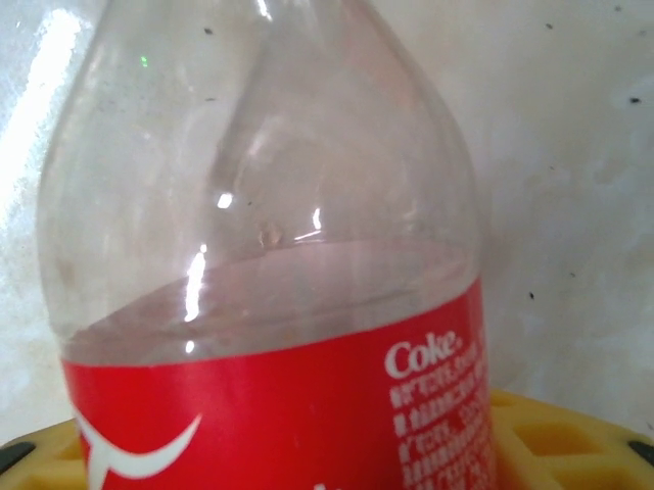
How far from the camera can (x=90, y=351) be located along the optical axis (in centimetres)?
9.3

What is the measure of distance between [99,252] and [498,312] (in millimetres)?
105

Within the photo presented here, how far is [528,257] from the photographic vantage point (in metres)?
0.112

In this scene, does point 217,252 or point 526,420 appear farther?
point 217,252

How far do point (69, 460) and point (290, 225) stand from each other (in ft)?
0.205

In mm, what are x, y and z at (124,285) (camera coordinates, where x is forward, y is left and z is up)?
(96, 49, -9)

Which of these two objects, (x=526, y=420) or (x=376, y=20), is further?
(x=376, y=20)

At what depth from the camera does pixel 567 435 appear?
2.74 inches

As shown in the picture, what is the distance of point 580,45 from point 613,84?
0.014 metres

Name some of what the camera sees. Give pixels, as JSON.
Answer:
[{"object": "clear Coke bottle", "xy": [267, 256]}]

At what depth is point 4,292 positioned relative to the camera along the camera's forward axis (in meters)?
0.090

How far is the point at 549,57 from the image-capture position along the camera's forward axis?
10.3cm

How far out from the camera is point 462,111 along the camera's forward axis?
10.2 cm

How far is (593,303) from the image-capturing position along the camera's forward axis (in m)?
0.118

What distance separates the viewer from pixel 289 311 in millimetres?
93

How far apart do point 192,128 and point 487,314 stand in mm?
91

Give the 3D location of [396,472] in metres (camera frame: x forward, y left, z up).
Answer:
(0.046, -0.008, -0.026)
